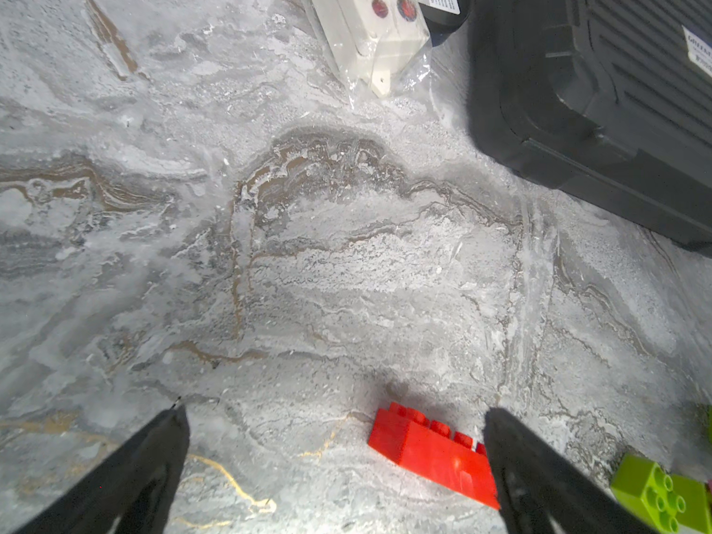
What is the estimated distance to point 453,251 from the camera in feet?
0.750

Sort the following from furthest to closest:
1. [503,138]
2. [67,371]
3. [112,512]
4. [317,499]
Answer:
[503,138] → [317,499] → [67,371] → [112,512]

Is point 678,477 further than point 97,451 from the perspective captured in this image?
Yes

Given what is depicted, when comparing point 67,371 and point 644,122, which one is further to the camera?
point 644,122

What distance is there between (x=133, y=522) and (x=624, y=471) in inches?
12.37

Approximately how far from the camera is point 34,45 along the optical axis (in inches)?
5.55

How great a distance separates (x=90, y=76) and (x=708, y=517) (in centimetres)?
46.7

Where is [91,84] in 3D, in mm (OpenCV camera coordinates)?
(-136, -88, 149)

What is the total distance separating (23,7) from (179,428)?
20.8 centimetres

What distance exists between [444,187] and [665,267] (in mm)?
268

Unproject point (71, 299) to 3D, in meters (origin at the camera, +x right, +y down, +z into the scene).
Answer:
(-0.126, 0.013, 0.132)

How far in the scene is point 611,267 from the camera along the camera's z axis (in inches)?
11.81

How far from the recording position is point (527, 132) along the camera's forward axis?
21.8cm

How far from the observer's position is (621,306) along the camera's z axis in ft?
0.970

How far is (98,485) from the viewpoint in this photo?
63 mm

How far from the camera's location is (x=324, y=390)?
0.173 m

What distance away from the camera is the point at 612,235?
312mm

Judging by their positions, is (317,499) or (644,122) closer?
(317,499)

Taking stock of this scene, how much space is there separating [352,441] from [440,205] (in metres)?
0.155

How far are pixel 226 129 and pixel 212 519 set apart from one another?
7.18 inches

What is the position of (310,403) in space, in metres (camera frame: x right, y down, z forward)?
(-0.024, 0.067, 0.169)

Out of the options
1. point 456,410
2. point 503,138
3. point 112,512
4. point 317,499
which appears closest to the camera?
point 112,512

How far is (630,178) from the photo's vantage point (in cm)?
24.8
